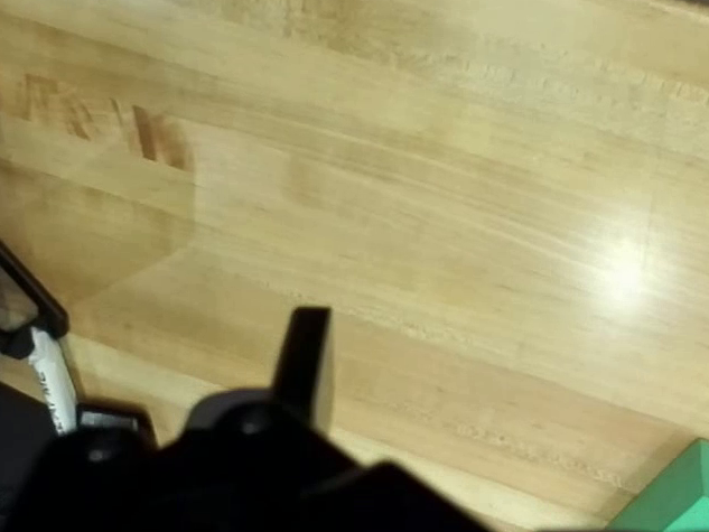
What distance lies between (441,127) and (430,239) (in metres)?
0.054

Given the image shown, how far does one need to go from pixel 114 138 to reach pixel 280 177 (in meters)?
0.083

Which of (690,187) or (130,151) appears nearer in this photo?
(690,187)

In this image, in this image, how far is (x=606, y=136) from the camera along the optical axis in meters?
0.314

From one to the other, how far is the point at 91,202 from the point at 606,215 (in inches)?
9.86

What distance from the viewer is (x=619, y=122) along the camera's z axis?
12.19 inches

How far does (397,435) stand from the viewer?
0.438 metres

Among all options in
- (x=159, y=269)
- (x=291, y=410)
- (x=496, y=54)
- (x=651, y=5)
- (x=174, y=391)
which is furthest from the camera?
(x=174, y=391)

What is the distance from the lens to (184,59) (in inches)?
14.10

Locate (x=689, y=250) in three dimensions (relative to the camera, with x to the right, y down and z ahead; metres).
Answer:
(0.137, -0.006, 0.328)

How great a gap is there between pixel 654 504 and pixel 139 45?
315mm

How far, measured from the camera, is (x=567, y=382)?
0.383m

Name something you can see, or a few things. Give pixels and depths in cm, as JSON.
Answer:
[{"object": "table", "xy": [385, 130], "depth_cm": 34.5}]

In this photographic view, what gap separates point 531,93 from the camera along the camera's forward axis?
31.5 cm

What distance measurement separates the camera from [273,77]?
34.8cm

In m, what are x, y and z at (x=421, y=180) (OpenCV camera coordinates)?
(0.029, -0.037, 0.352)

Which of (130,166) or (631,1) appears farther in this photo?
(130,166)

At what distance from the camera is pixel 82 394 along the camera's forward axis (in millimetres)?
505
